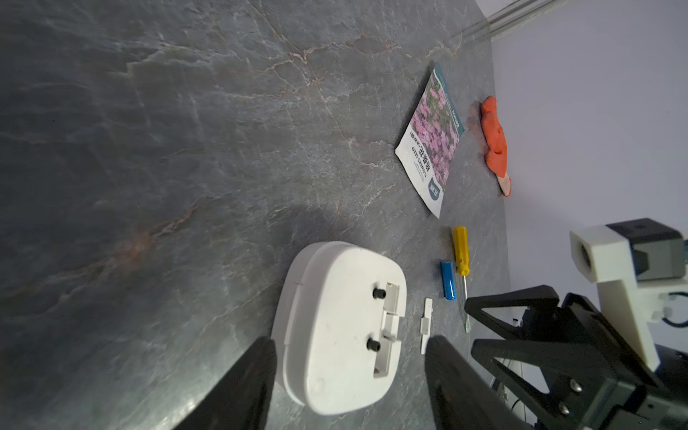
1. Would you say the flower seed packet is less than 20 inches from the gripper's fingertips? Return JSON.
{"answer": true}
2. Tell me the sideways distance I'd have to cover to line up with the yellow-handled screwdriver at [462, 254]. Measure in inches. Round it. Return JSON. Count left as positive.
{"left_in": -6}
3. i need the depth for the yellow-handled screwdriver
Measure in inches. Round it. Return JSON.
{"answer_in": 14}
